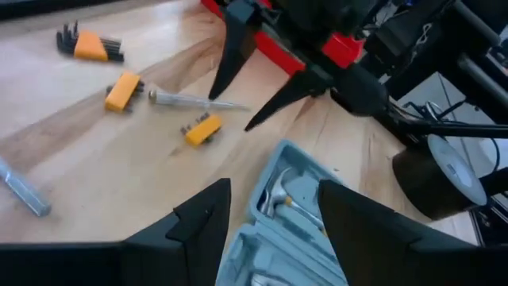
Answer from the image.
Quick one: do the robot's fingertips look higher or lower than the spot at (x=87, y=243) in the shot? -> higher
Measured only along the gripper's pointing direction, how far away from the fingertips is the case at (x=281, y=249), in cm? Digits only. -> 9.3
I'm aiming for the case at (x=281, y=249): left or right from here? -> right
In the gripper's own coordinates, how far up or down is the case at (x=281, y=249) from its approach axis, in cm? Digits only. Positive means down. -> 11.6
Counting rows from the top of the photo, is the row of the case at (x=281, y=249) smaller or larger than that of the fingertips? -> larger
